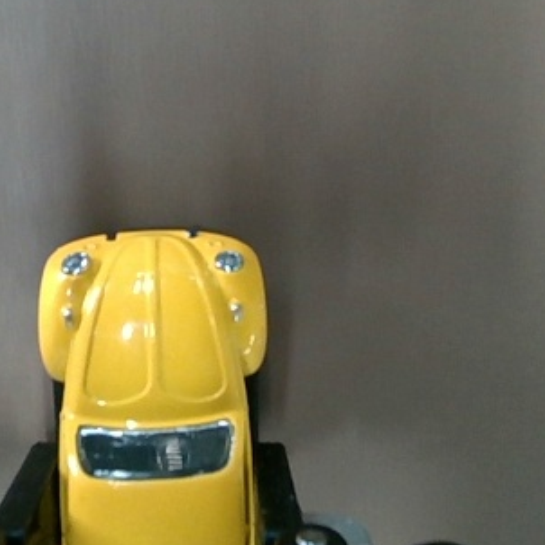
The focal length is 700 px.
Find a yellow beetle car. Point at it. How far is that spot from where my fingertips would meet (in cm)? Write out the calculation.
Where the fingertips would meet: at (156, 479), depth ≈ 16.4 cm
Yellow beetle car: at (152, 316), depth ≈ 13.5 cm
Ahead = object depth − fingertip depth = 13.5 − 16.4 = -2.9 cm
Right of the fingertips ≈ 0.1 cm
Down from the fingertips ≈ -4.3 cm
Total distance = √(ahead² + right² + down²) = √((-2.9)² + 0.1² + (-4.3)²) = 5.2 cm
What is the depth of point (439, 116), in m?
0.158
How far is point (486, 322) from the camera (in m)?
0.165
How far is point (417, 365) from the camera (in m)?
0.165
